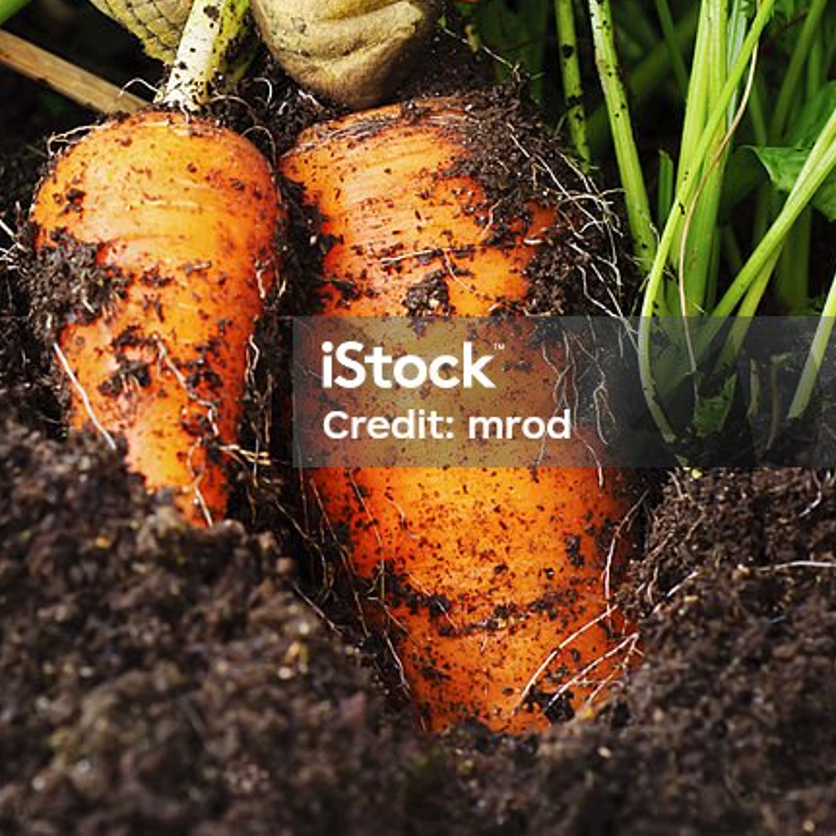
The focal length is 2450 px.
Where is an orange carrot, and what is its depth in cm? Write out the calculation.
Location: (458, 530)
Edges: (386, 107), (524, 728)
Apparent size = sqrt((524 - 386)^2 + (728 - 107)^2) = 636 px
Actual size ≈ 10.4 cm
Depth = focal length * actual size / apparent size = 2450 * 10.4 / 636 = 40.1 cm
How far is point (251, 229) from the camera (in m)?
0.402
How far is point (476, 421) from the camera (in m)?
0.400
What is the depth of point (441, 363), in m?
0.402
